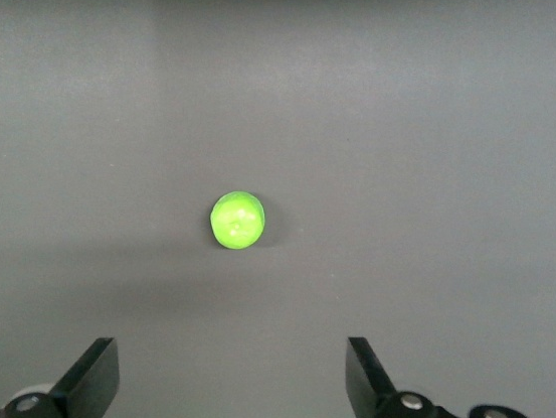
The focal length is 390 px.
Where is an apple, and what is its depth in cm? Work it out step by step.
Pixel: (237, 221)
Opposite edges: (237, 191), (237, 249)
Size in pixels = 249 - 191 = 58 px
Real size ≈ 7.8 cm
Depth = focal length * real size / size in pixels = 390 * 7.8 / 58 = 52.4 cm
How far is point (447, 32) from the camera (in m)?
0.523
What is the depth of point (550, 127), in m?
0.551
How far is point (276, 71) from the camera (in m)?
0.533
